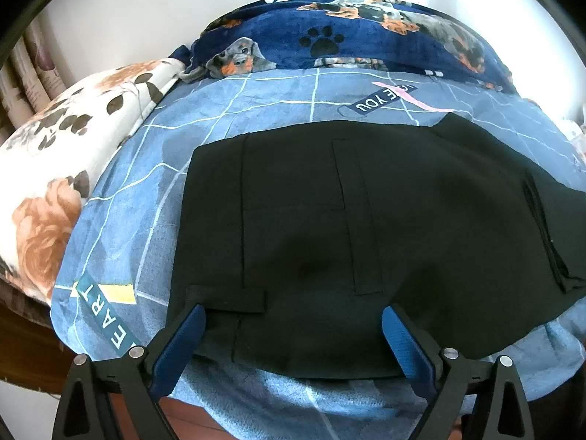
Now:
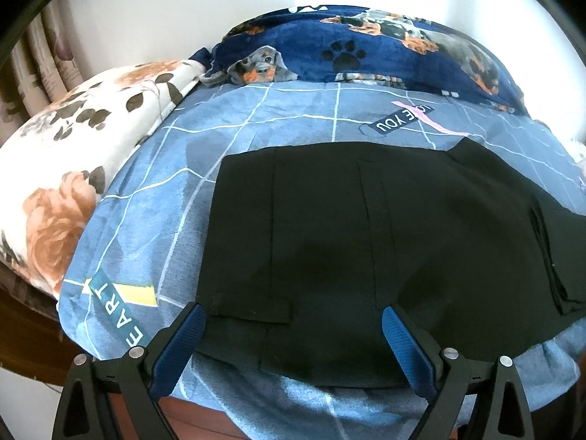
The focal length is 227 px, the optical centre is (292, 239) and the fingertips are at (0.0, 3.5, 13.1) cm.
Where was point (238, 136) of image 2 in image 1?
[214, 128]
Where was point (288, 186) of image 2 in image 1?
[258, 170]
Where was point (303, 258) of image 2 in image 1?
[276, 243]
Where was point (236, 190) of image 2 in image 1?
[206, 179]
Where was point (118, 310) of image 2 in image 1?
[104, 310]
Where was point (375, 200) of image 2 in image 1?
[351, 180]
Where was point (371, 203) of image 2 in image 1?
[347, 183]
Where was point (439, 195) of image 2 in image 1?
[423, 172]
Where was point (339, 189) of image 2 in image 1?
[311, 169]
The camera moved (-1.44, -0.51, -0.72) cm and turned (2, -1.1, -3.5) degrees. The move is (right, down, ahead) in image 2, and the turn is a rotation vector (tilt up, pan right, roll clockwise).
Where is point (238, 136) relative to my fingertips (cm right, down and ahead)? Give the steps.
In image 1: (214, 128)
Lens distortion: too large to triangulate
Depth by eye ≈ 25.9 cm
Right of the camera ≈ -6.9 cm
Down from the camera ≈ -13.0 cm
From the fingertips = (right, down, depth) - fingertips = (-6.9, -13.0, 25.9) - (0.0, 3.5, 13.1) = (-6.9, -16.5, 12.8) cm
If I closed now, would that point be between the fingertips? no
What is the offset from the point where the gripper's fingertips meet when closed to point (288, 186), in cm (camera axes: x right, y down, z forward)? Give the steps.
In image 1: (258, 170)
Lens distortion: small
With the camera's turn undone = (258, 170) rotated by (-2, 1.1, 3.5) degrees = (267, 177)
Shift in x = 267 - 288 = -21 px
Pixels from centre = 267 - 292 = -25 px
Depth = (focal length · move right - pixels from centre · move ahead) / shift = (227 · (-1.44) - (-25) · (-0.72)) / (-21) = (-326.88 - 18) / (-21) = -344.88 / (-21) = 16.4 cm
Right of the camera = (x - centre x) · depth / focal length = (288 - 292) · 16.4 / 227 = -0.3 cm
Down from the camera = (y - centre y) · depth / focal length = (186 - 239) · 16.4 / 227 = -3.8 cm
From the fingertips = (right, down, depth) - fingertips = (-0.3, -3.8, 16.4) - (0.0, 3.5, 13.1) = (-0.3, -7.3, 3.3) cm
If I closed now, would that point be between the fingertips? no
